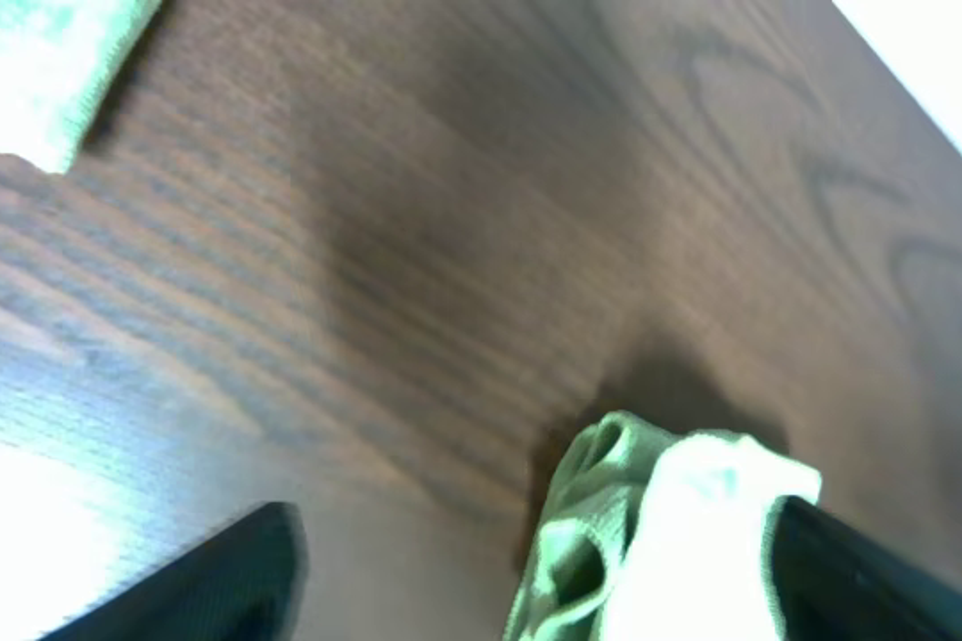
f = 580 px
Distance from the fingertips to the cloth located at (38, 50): 181 mm.
